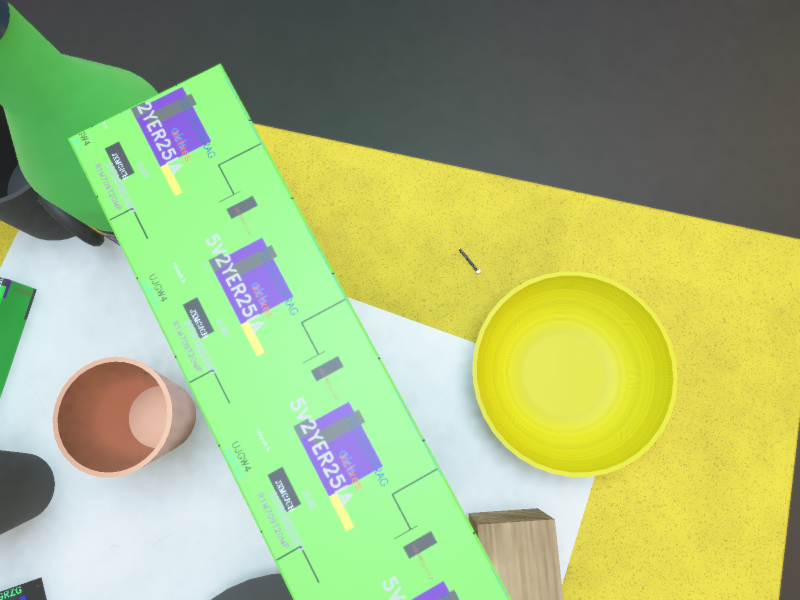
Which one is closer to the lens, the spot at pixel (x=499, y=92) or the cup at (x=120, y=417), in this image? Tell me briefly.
Closer: the cup at (x=120, y=417)
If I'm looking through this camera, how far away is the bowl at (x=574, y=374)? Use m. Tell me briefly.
That's 0.488 meters.
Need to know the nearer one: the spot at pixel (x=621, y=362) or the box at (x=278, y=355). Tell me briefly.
The box at (x=278, y=355) is closer.
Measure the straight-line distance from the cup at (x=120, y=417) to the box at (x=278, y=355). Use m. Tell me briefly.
About 0.319 meters, straight-line.
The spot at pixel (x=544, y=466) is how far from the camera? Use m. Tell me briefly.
That's 0.444 meters.
